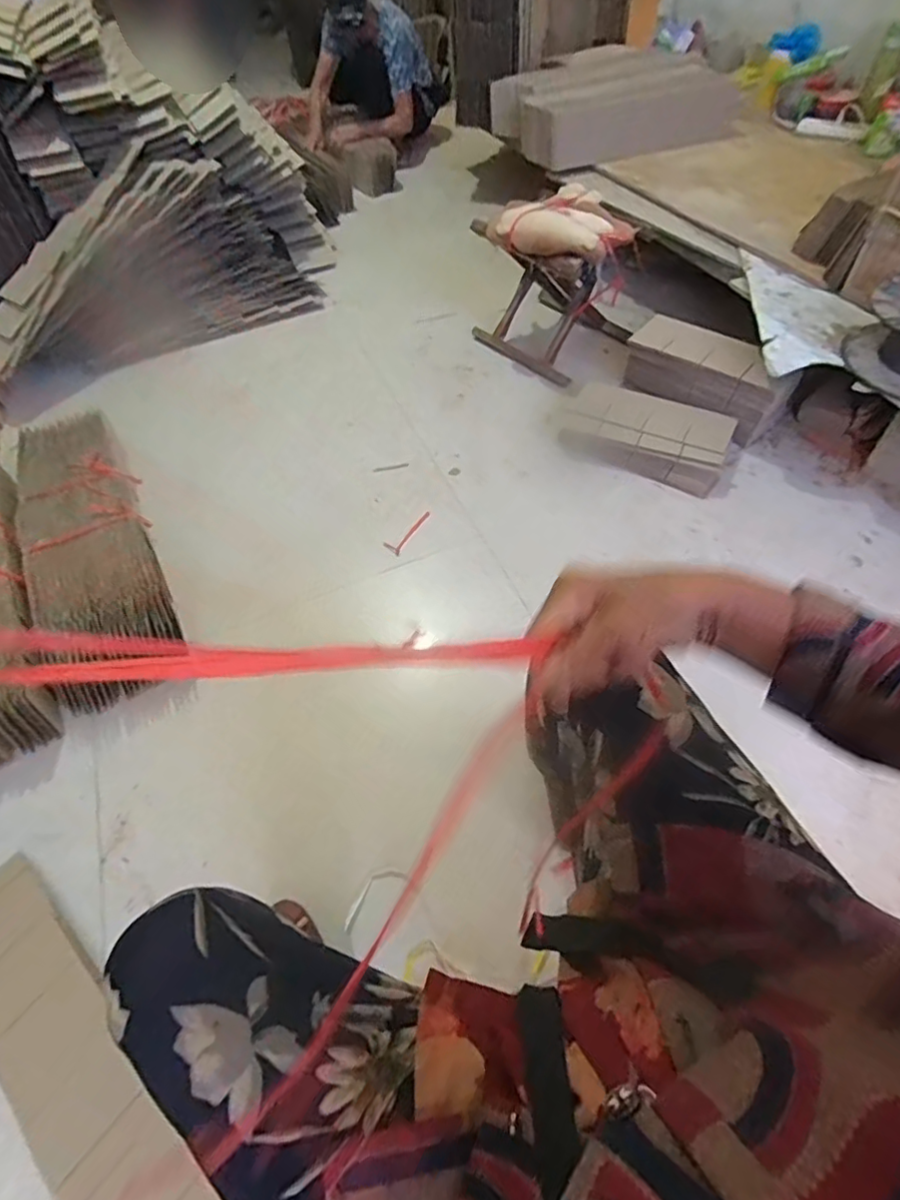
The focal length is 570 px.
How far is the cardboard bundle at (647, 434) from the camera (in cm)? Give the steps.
Edge pixels: (563, 407), (728, 462)
Physical size ≈ 38.5 cm
Size in pixels = √((728 - 563)² + (462 - 407)²) = 174 px
Distance from the camera = focal length · physical size / size in pixels = 570 · 38.5 / 174 = 126.1 cm
